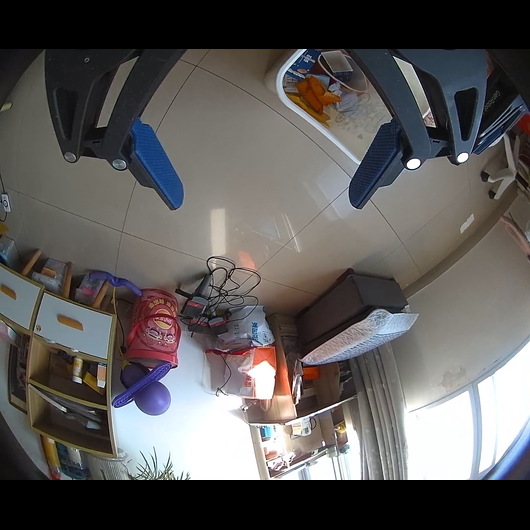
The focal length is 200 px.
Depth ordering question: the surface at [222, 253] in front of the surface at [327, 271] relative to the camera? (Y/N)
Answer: Y
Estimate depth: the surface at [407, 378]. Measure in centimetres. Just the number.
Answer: 117.3
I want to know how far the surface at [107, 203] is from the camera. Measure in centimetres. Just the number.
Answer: 49.5
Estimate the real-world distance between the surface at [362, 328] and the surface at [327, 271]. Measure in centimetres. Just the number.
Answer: 34.0
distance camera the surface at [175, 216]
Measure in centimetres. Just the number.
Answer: 61.1
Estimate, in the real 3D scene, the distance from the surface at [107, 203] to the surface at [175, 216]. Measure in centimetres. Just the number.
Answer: 25.4
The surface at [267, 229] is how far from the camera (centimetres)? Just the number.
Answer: 72.4
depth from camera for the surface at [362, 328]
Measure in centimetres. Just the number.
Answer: 84.7
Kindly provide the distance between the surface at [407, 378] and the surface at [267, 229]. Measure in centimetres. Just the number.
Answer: 165.1
